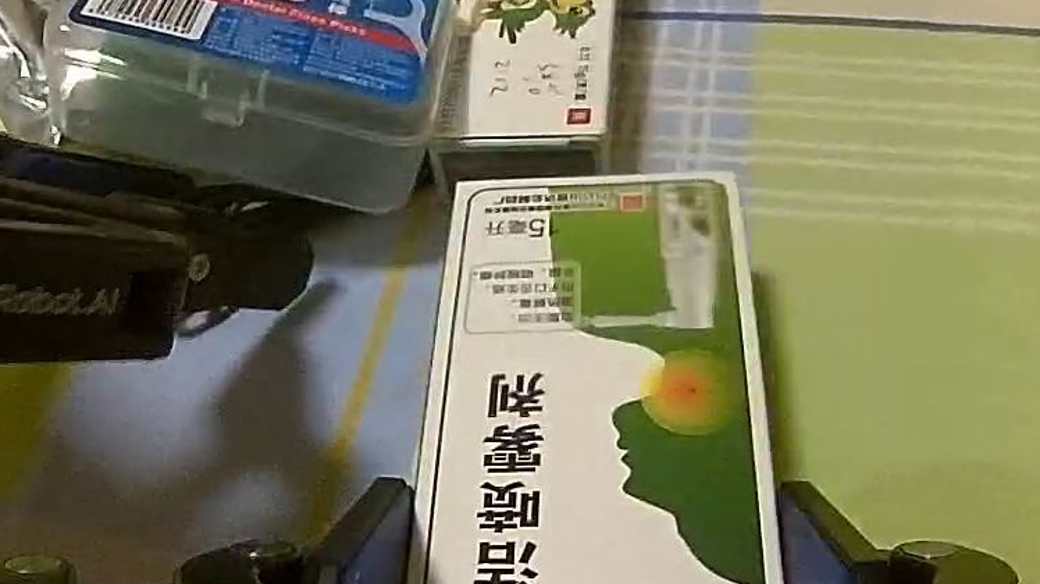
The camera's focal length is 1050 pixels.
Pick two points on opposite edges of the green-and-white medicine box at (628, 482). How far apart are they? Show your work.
True size ≈ 4.5 cm
Opposite edges: (418, 493), (772, 476)
Size in the image = √((772 − 418)² + (493 − 476)²) = 354 px
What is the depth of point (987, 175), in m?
0.236
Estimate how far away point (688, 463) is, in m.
0.132
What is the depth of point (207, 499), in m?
0.193
